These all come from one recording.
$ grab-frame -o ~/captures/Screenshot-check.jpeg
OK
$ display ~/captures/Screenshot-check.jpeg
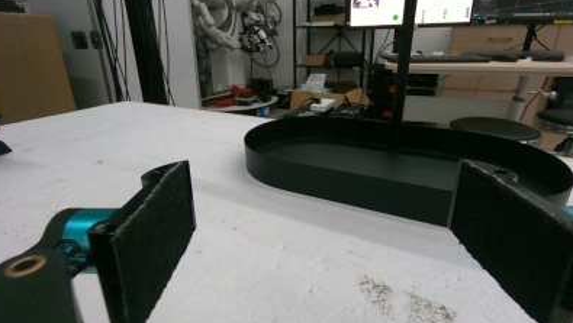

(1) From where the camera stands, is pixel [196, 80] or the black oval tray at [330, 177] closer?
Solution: The black oval tray at [330, 177].
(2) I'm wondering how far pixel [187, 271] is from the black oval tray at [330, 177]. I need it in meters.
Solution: 0.13 meters.
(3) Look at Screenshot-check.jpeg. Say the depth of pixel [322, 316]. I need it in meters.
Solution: 0.16 meters.
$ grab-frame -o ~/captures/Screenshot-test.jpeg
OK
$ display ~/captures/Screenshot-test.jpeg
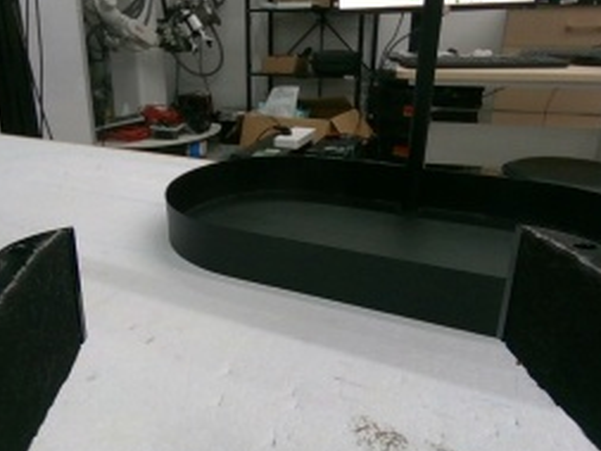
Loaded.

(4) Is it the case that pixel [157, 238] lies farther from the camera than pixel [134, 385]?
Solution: Yep.
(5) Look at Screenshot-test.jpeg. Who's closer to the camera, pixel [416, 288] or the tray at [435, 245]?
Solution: Pixel [416, 288].
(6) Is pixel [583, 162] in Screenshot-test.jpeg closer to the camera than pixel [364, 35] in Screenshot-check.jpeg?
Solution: Yep.
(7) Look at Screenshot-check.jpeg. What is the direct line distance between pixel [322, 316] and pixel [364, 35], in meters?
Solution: 3.20 meters.
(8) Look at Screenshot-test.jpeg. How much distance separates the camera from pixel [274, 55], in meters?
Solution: 3.29 meters.
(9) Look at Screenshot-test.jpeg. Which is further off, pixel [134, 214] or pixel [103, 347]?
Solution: Pixel [134, 214].
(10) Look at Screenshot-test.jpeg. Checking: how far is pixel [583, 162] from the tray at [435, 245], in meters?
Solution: 1.25 meters.
